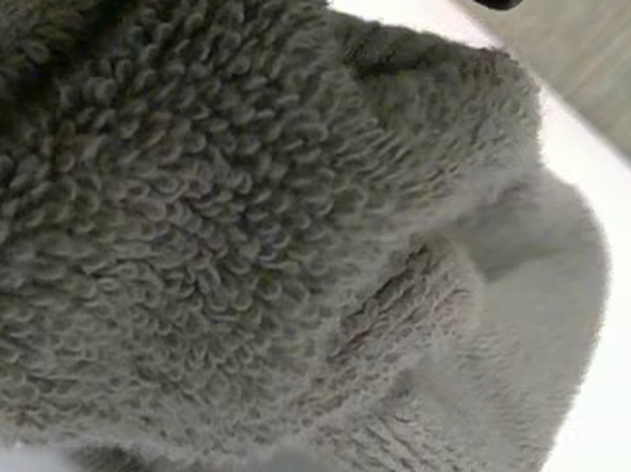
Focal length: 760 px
1. I'm wondering how far point (568, 49) is from point (614, 210). Answer in cm.
Somewhere around 19.7 centimetres.
2. Please verify whether the lens is less than 100 centimetres from point (568, 49).
yes
3. how far is it point (604, 10) to point (413, 12)
Answer in cm.
Around 16.7 centimetres, point to point.
4. Which is farther from the spot the photo was taken from, point (599, 56) or point (556, 469)?
Point (599, 56), it's more distant.
5. Now find how far point (548, 157) is from point (556, 469). Answer in cm.
Close to 27.0 centimetres.
